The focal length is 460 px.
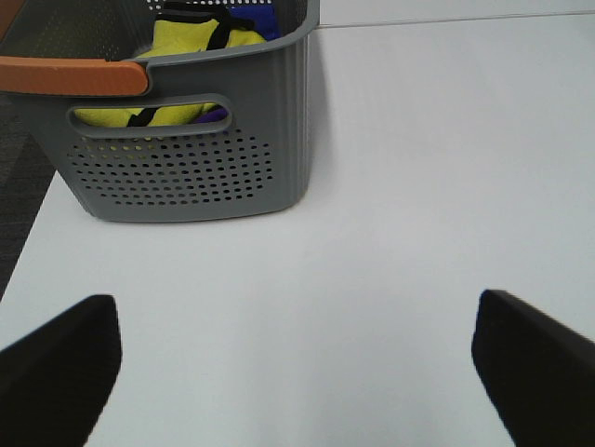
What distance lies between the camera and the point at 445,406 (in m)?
0.326

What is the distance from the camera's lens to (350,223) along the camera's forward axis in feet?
1.414

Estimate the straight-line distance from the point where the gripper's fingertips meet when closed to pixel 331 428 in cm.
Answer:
23.6

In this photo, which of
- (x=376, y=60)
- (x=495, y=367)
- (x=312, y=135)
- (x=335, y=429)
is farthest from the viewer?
(x=376, y=60)

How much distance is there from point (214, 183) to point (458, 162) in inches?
9.88

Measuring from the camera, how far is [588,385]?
0.259 ft

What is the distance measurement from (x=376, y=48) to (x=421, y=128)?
15.9cm

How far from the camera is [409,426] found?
319 millimetres

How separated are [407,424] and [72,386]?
0.914 ft

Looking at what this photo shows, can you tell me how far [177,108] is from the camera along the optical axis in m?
0.389

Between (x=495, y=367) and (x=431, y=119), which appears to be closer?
(x=495, y=367)

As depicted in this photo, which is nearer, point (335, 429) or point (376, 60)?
point (335, 429)

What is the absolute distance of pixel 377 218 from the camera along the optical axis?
1.417 feet

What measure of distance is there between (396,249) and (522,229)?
11.7 centimetres

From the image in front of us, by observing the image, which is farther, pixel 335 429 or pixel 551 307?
pixel 551 307

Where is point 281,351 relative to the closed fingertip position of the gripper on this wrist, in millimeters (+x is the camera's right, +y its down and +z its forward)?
(-11, 84, 237)

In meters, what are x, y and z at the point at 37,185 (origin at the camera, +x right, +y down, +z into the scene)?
(-0.833, -0.056, 1.494)

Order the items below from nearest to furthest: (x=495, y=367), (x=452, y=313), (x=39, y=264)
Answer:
(x=495, y=367)
(x=452, y=313)
(x=39, y=264)

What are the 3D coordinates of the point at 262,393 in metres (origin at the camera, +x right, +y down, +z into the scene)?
(-0.024, 0.139, 0.339)

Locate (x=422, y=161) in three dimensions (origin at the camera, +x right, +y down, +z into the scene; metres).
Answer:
(0.131, -0.043, 0.476)

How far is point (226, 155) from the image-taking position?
1.206ft

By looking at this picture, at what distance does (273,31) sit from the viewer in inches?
22.38

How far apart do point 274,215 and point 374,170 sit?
0.115 meters

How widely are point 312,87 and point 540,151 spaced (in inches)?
10.34

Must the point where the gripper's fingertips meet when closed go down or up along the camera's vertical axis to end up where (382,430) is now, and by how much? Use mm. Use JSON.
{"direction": "down", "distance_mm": 124}

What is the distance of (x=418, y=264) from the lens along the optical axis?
0.398 m

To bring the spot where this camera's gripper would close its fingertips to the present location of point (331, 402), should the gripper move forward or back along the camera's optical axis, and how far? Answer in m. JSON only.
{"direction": "forward", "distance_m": 0.210}
